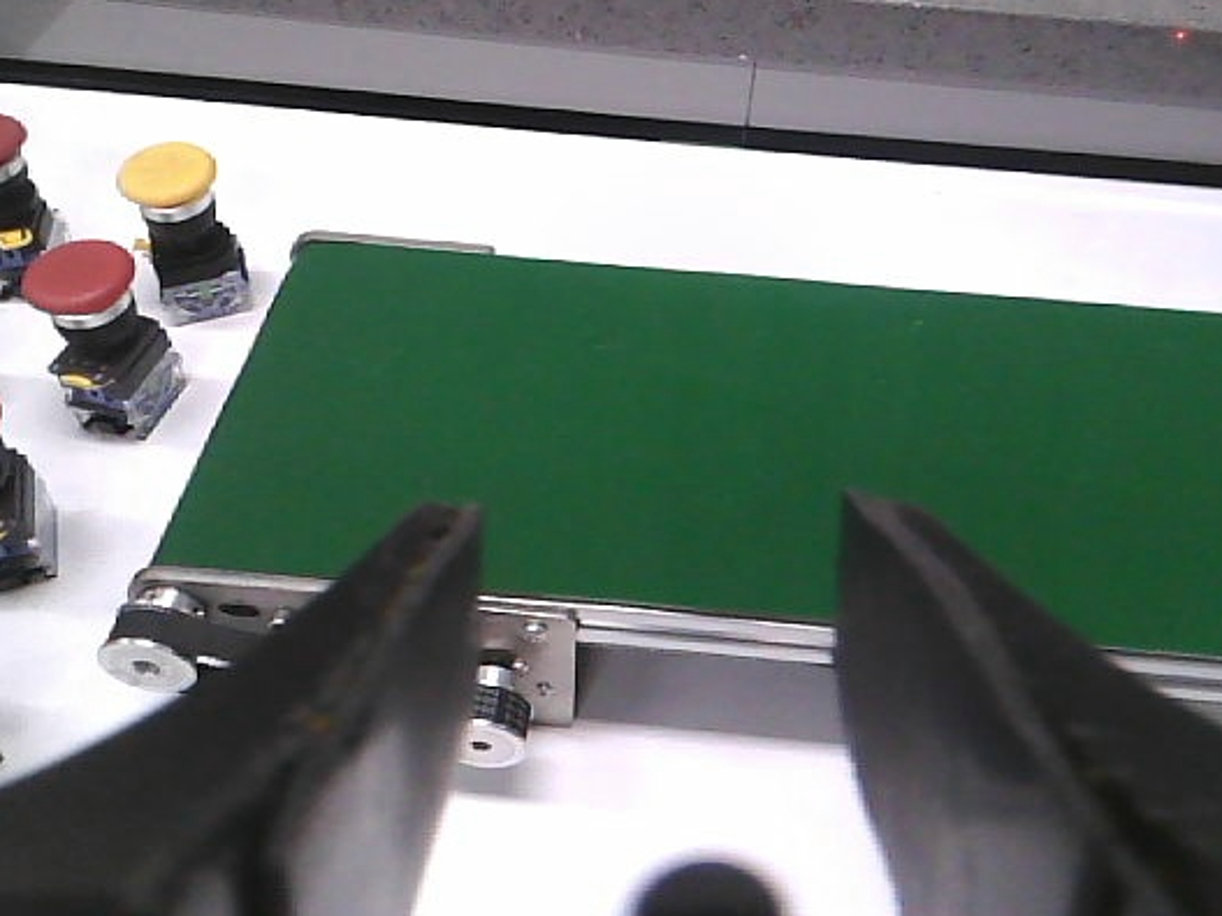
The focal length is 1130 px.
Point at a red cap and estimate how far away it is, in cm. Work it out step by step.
Pixel: (77, 277)
Endpoints: (24, 277), (133, 277)
Size in the image = 133 - 24 = 109 px
Physical size ≈ 3.8 cm
Depth = focal length × physical size / size in the image = 1130 × 3.8 / 109 = 39.4 cm
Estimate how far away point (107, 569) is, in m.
0.417
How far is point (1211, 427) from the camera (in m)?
0.394
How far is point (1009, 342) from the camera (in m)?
0.420
